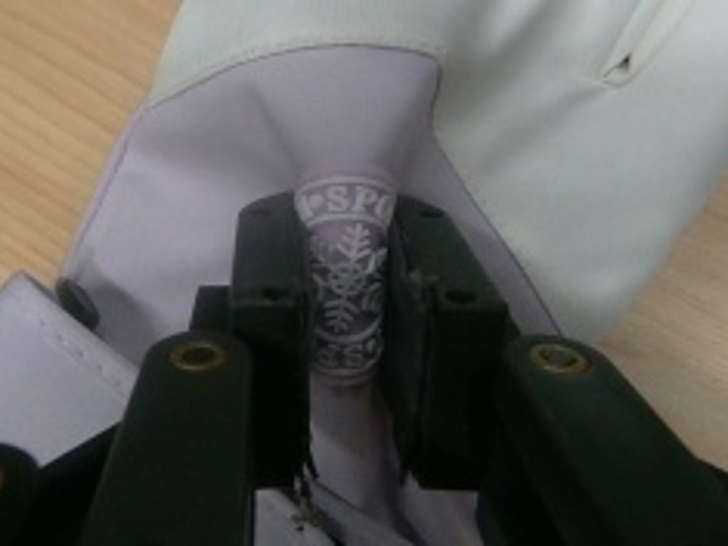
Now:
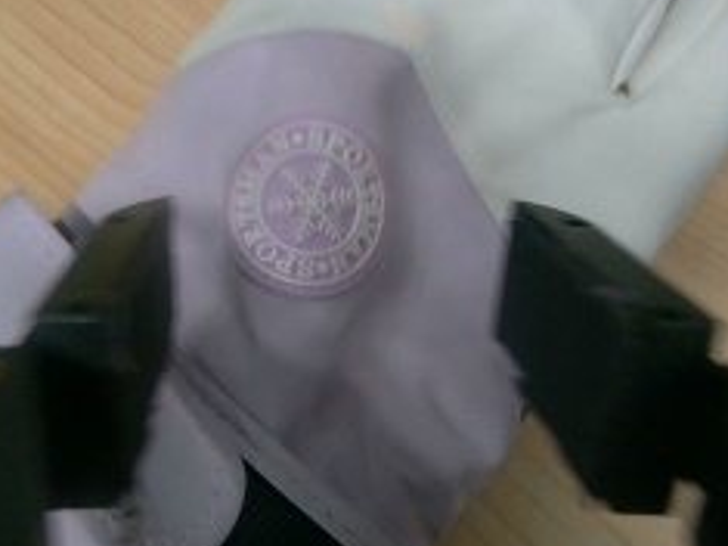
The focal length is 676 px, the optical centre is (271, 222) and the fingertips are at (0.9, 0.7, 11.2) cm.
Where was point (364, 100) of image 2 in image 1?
[389, 130]
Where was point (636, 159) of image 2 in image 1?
[631, 148]
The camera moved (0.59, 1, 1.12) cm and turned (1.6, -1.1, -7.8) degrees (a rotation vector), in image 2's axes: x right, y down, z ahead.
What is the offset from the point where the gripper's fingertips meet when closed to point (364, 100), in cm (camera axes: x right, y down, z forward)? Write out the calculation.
In image 1: (389, 130)
Lens distortion: small
With the camera's turn undone = (389, 130) rotated by (-1.6, 1.1, 7.8) degrees = (412, 167)
Shift in y = 167 - 100 = 67 px
Pixels from centre = 167 - 222 = -55 px
Depth = (focal length * move down - pixels from centre * move ahead) / shift = (676 * 1 - (-55) * 1.12) / 67 = (676 - (-61.6)) / 67 = 737.6 / 67 = 11.0 cm
Right of the camera = (x - centre x) * depth / focal length = (364 - 271) * 11.0 / 676 = 1.5 cm
Down from the camera = (y - centre y) * depth / focal length = (100 - 222) * 11.0 / 676 = -2.0 cm
Offset = (right, down, depth) - fingertips = (1.5, -2.0, 11.0) - (0.9, 0.7, 11.2) = (0.6, -2.7, -0.2) cm
Between the fingers? no
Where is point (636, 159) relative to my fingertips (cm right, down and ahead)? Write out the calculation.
In image 1: (631, 148)
Lens distortion: small
With the camera's turn undone = (631, 148) rotated by (-1.6, 1.1, 7.8) degrees = (653, 217)
Shift in y = 217 - 159 = 58 px
Pixels from centre = 217 - 222 = -5 px
Depth = (focal length * move down - pixels from centre * move ahead) / shift = (676 * 1 - (-5) * 1.12) / 58 = (676 - (-5.6)) / 58 = 681.6 / 58 = 11.8 cm
Right of the camera = (x - centre x) * depth / focal length = (636 - 271) * 11.8 / 676 = 6.4 cm
Down from the camera = (y - centre y) * depth / focal length = (159 - 222) * 11.8 / 676 = -1.1 cm
Offset = (right, down, depth) - fingertips = (6.4, -1.1, 11.8) - (0.9, 0.7, 11.2) = (5.5, -1.8, 0.6) cm
Between the fingers? no
